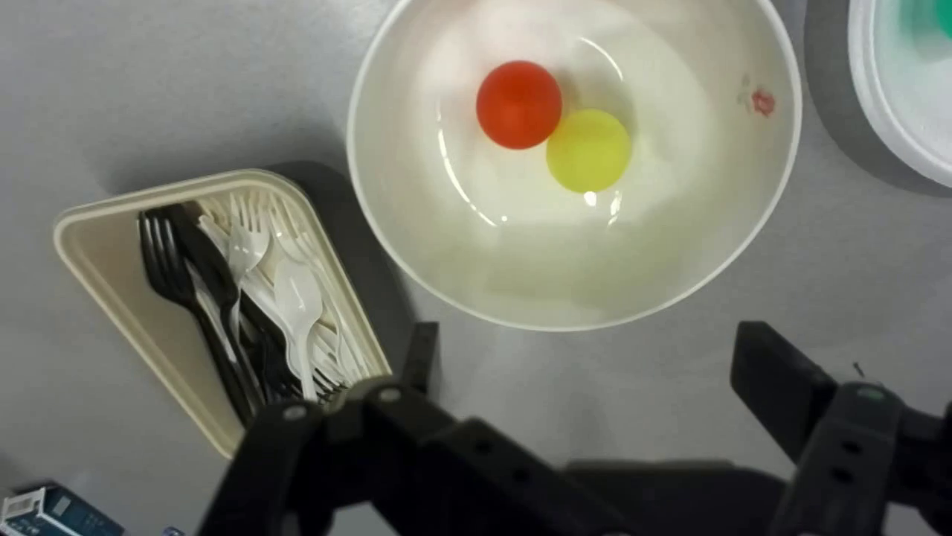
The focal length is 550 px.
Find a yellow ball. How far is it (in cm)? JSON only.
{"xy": [590, 142], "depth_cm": 25.8}
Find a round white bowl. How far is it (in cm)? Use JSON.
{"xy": [553, 259], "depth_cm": 29.8}
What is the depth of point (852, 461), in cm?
8.8
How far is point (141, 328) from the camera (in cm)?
34.7
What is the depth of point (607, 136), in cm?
25.6
